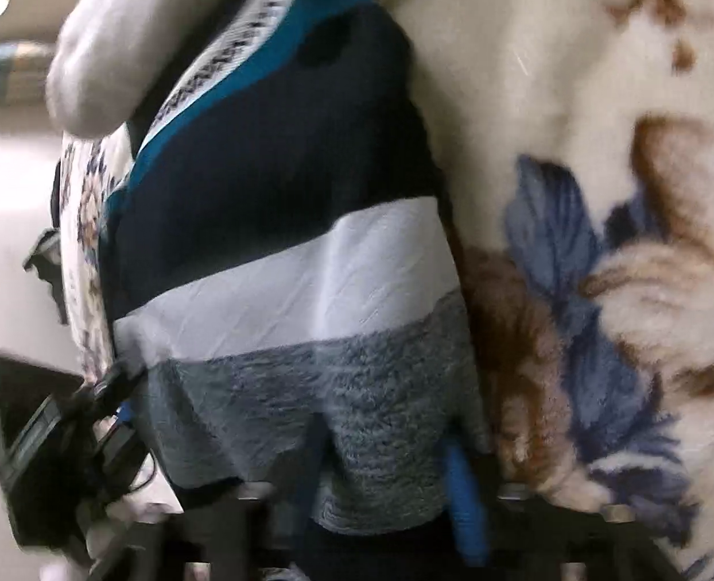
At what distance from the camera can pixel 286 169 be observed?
0.378 feet

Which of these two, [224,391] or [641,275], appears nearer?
[641,275]

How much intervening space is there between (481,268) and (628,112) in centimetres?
8.9

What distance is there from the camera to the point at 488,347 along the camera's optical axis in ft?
0.44

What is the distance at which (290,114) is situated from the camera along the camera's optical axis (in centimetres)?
11.6

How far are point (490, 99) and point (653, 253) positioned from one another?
0.09 metres

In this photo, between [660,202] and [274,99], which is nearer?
[660,202]

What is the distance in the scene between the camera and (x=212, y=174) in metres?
0.13

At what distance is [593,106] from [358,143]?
3.50 inches

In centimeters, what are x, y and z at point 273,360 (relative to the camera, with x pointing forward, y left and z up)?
(12.2, 3.0, -2.4)

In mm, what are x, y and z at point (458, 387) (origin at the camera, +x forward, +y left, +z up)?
(112, -34, -32)

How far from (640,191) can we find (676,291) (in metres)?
0.04

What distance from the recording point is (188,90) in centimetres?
14.6

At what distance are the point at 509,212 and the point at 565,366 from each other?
0.06 metres

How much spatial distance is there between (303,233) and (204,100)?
0.301ft

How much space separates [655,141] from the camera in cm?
8.4

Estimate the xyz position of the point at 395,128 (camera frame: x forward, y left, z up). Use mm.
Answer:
(110, -12, 55)

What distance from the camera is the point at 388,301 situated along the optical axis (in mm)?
104

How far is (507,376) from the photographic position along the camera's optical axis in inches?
5.12

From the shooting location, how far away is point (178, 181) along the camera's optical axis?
0.439ft
